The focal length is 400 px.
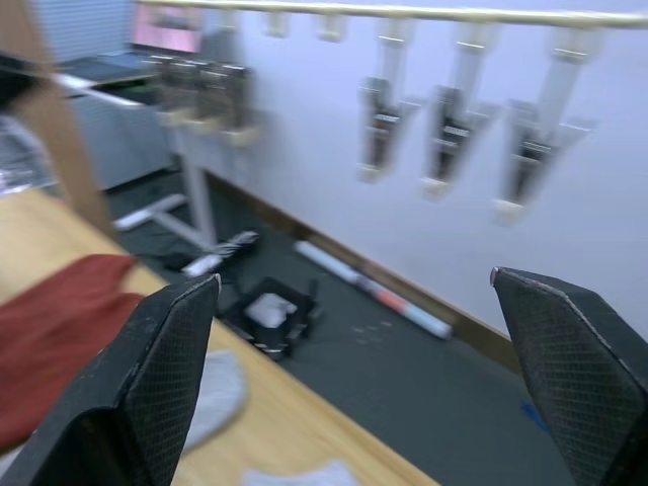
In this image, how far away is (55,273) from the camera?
0.41 metres

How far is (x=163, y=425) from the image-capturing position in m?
0.07

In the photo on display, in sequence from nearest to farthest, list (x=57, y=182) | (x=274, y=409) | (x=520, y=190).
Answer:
1. (x=520, y=190)
2. (x=274, y=409)
3. (x=57, y=182)

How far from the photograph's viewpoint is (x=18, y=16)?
42.1 cm

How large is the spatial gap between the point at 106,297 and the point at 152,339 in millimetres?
379

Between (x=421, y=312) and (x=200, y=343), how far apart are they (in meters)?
1.20

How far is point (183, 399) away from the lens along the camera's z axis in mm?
77

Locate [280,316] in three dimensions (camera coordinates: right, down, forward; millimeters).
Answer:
(-125, 222, 1140)

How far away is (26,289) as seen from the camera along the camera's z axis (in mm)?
403

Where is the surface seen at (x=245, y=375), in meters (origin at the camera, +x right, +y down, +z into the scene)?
(-0.072, 0.124, 0.361)

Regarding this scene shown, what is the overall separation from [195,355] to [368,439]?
0.28 metres

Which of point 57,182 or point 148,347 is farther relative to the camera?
point 57,182

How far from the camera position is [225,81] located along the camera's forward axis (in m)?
1.07

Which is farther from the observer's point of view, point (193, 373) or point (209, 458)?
point (209, 458)

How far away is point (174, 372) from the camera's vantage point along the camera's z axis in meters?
0.07

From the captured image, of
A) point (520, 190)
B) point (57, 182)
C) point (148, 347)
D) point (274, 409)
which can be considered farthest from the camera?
point (57, 182)

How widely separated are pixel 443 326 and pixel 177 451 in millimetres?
1205

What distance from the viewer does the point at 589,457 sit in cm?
6.8

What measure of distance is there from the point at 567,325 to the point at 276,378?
0.32 m

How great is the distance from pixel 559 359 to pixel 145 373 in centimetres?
7.6

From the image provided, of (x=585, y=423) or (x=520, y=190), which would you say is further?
(x=520, y=190)

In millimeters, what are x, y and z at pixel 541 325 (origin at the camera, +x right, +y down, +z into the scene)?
(46, 18, 82)

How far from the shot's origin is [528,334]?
0.09m
